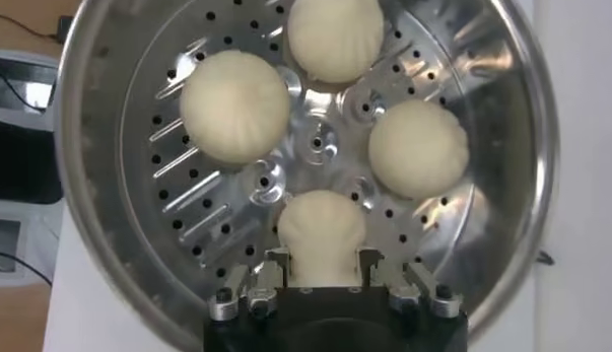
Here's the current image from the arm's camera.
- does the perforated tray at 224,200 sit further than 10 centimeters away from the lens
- Yes.
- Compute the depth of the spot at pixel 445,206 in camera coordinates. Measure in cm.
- About 25.2 centimeters.
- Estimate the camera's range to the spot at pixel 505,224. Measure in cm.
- About 21.6 centimeters.
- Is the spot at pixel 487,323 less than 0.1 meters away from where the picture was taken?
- No.
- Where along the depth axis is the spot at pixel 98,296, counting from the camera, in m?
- About 0.349 meters.
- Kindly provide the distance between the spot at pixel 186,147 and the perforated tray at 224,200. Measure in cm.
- About 4.7 centimeters.
